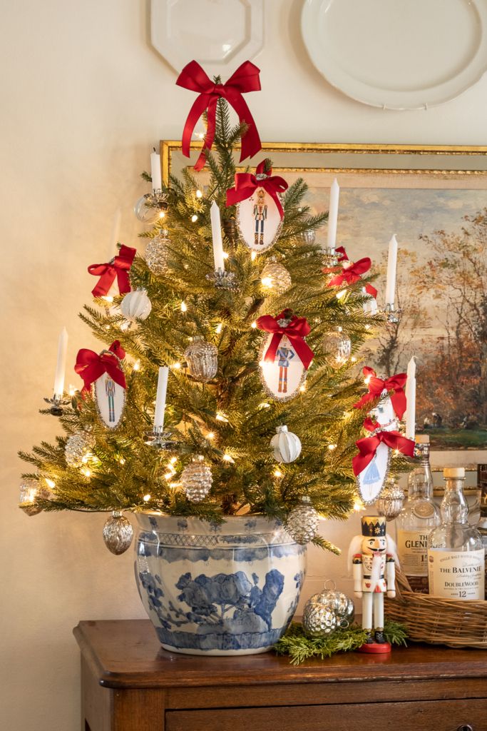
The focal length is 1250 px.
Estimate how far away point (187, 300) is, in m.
2.207
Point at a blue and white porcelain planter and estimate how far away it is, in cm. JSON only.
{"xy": [218, 582], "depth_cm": 214.4}
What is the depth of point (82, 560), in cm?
255.9
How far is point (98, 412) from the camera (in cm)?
216.0
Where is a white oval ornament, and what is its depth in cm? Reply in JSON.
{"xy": [381, 458], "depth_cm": 215.4}
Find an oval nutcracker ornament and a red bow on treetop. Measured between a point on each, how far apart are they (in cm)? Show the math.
Oval nutcracker ornament: at (284, 355), depth ~ 209.2 cm
Red bow on treetop: at (209, 104), depth ~ 219.3 cm
Gap in the image plane ~ 45.8 cm
Depth gap = 219.3 - 209.2 = 10.1 cm
Distance = sqrt(gap in the image plane**2 + depth gap**2) = sqrt(45.8**2 + 10.1**2) = 46.9 cm
